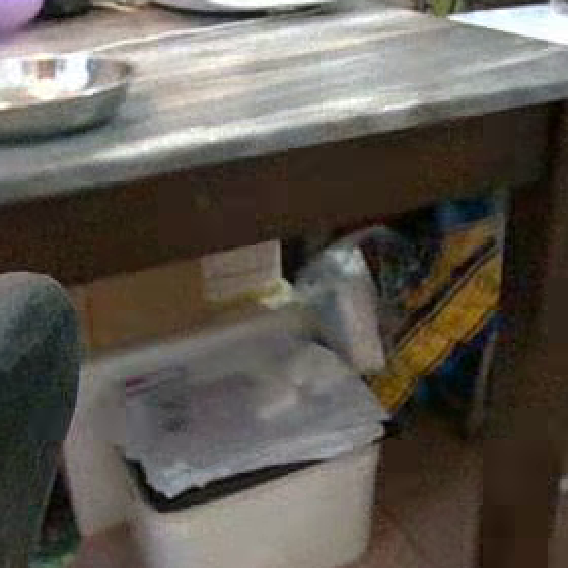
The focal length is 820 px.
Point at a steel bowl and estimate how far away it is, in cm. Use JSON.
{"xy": [19, 84], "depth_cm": 61.7}
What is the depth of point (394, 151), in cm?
59.9
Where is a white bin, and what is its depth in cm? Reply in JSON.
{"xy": [228, 552], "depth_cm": 99.9}
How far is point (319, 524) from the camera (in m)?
1.045
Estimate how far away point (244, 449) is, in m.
0.944
